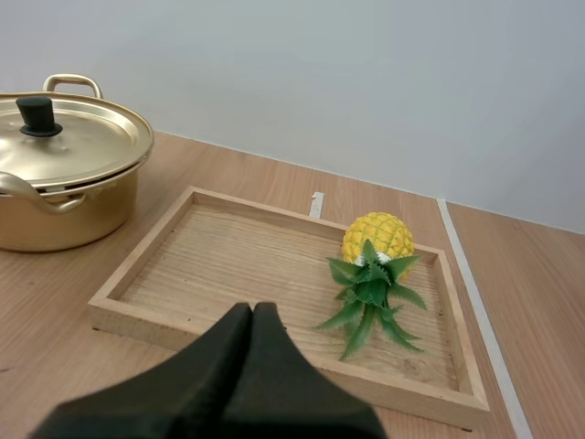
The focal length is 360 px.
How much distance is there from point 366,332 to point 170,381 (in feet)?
0.641

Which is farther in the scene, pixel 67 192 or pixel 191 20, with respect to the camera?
pixel 191 20

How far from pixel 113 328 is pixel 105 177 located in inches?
4.28

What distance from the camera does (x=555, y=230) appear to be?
0.470 meters

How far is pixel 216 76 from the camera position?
43.5 centimetres

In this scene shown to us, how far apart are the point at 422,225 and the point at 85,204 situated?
346 mm

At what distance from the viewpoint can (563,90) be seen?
0.384 metres

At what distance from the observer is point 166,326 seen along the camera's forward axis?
8.81 inches

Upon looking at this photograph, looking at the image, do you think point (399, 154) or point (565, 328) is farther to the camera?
point (399, 154)

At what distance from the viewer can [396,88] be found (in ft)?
1.344

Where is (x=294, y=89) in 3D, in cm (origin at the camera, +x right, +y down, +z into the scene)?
(-0.2, -16.2, 42.8)

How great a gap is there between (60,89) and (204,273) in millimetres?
385

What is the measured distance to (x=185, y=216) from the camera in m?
0.337

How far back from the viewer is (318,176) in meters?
0.470

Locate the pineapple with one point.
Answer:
(377, 239)

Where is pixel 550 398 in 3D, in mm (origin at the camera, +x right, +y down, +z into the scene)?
(188, 130, 260)

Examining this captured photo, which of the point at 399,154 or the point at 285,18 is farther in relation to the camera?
the point at 399,154

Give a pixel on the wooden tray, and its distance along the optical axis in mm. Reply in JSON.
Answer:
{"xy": [138, 315], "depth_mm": 224}

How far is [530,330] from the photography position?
0.312 meters
